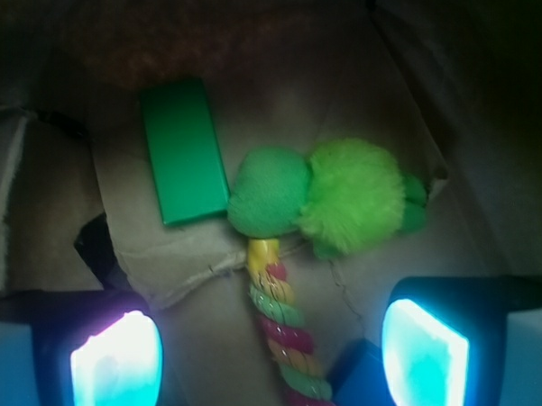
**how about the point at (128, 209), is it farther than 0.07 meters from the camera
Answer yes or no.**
Yes.

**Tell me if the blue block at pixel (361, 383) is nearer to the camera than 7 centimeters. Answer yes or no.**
No.

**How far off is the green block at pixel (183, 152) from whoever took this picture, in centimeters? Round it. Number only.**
13

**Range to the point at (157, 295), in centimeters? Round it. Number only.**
12

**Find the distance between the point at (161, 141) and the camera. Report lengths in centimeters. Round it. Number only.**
13

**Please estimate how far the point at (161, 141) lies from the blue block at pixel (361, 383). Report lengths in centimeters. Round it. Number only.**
14

